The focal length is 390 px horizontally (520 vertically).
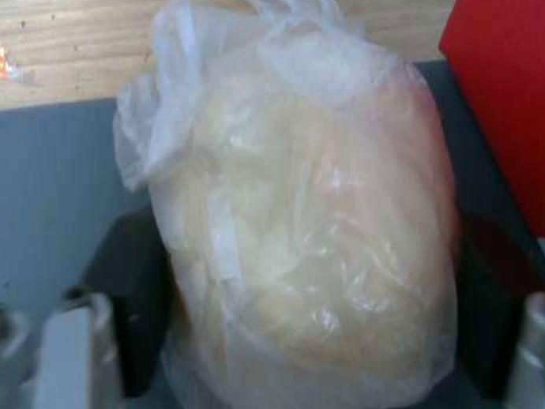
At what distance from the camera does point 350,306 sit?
0.269 feet

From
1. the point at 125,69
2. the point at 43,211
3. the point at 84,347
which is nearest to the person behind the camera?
the point at 84,347

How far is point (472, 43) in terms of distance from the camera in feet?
0.428

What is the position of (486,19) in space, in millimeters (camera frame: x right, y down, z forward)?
(68, -44, 121)

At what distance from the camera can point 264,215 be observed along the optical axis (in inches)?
3.44

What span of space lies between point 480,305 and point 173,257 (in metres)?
0.075

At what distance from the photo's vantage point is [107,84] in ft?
0.511

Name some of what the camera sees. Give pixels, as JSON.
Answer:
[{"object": "small clear plastic bag", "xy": [296, 221]}]

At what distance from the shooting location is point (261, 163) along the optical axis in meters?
0.088

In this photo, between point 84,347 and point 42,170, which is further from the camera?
point 42,170

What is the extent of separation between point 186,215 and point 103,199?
54mm

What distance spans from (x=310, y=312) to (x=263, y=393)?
1.9cm

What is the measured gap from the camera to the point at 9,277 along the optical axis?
0.399 ft

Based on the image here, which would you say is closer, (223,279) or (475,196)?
(223,279)

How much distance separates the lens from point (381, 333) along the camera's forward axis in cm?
8.3

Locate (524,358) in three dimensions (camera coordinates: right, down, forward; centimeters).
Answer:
(5.4, 2.5, 8.2)

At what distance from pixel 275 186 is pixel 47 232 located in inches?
3.44

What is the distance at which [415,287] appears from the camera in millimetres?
85
